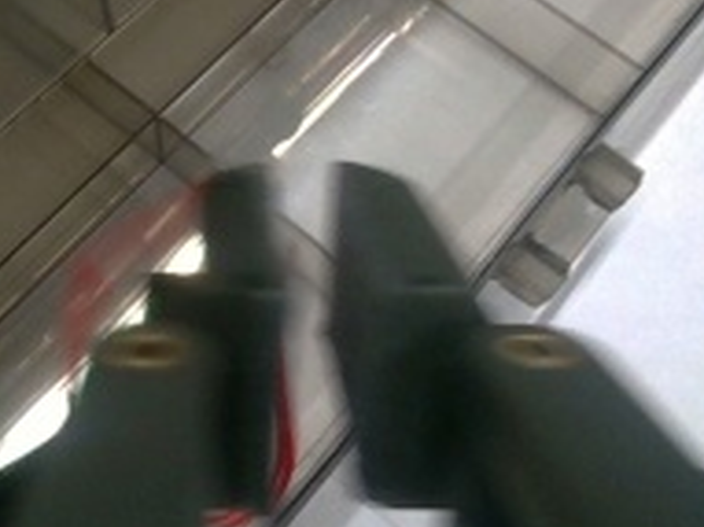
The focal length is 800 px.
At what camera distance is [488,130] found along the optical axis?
0.588ft

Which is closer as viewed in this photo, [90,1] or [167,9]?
[90,1]

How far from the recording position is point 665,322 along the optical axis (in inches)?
6.54

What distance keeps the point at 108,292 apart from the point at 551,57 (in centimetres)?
11.1

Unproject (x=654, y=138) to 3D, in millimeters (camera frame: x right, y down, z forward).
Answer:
(63, -26, 183)

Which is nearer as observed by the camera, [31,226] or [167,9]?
[31,226]

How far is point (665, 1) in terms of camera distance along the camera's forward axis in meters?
0.198

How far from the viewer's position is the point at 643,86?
187mm

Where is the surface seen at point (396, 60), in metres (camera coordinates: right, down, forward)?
(0.009, -0.045, 0.184)

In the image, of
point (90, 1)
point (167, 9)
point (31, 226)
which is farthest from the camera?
point (167, 9)

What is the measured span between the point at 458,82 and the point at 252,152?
0.049 meters

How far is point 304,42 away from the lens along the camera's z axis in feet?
0.600

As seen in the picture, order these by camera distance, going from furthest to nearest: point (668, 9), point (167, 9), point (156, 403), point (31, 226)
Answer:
1. point (668, 9)
2. point (167, 9)
3. point (31, 226)
4. point (156, 403)

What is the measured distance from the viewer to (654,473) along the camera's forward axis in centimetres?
6.6

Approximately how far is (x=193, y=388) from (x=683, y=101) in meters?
0.151

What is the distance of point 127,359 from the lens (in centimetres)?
7.5

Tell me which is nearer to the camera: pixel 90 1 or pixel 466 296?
pixel 466 296

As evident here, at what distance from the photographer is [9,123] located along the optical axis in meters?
0.161

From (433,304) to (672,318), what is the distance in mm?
99

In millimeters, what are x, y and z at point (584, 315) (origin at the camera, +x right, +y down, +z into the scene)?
(45, 11, 165)

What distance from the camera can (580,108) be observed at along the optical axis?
184 mm

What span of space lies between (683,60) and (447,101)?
5.4 centimetres

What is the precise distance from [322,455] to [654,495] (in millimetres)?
91
